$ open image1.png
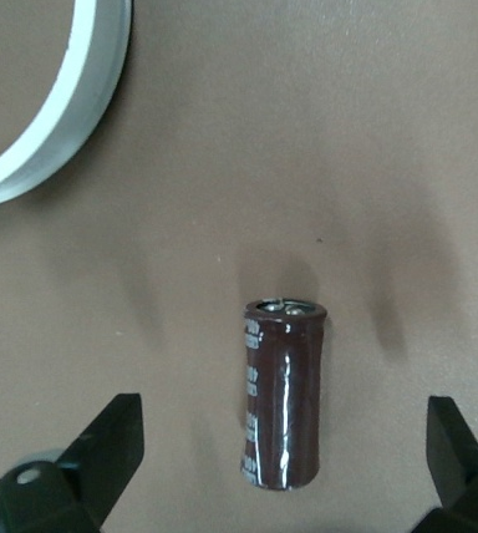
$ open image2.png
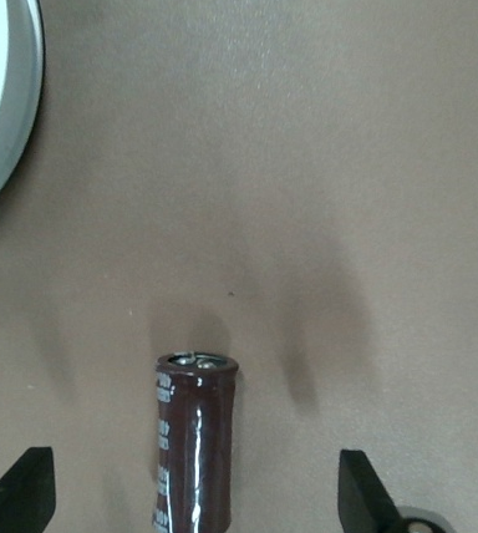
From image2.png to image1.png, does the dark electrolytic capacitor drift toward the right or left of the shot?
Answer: right
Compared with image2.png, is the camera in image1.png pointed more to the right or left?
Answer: left
